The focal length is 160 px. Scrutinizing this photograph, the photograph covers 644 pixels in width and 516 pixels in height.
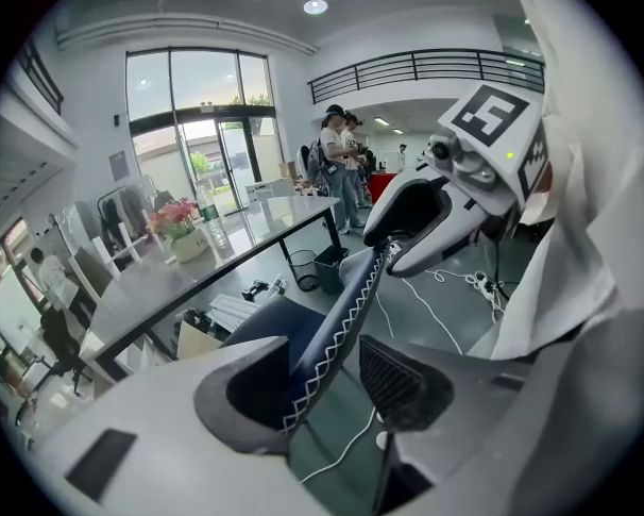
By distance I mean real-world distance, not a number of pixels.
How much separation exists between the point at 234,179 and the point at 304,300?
3.60 metres

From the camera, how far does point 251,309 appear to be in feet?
3.64

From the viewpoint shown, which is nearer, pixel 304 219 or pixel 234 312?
pixel 304 219

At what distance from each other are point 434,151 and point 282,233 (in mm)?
470

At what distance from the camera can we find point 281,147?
391.8 cm

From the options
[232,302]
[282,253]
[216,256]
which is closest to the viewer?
[216,256]

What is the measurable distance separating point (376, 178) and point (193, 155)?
3.65m

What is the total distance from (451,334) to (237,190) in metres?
4.46

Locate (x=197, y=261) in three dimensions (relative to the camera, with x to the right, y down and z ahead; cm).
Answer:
(-39.1, 1.1, 43.0)

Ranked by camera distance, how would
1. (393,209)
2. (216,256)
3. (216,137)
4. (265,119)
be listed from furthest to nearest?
(265,119) > (216,137) > (216,256) > (393,209)

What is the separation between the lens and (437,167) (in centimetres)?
13.3

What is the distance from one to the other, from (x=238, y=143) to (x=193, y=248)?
4105 millimetres

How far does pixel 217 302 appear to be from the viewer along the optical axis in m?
1.20

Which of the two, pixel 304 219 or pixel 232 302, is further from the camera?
pixel 232 302

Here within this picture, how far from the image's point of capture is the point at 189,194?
2.68 meters

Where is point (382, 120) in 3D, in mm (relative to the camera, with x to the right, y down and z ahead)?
(1859, -4263, 3884)

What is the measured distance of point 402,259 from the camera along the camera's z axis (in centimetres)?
14.1

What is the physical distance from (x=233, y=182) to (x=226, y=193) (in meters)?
0.30

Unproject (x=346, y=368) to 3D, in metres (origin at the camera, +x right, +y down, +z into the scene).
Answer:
(0.142, 0.636, 0.811)

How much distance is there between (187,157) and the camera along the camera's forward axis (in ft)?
7.89

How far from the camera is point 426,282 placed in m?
1.20

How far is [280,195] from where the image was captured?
306.2 cm

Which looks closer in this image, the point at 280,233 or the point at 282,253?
the point at 280,233
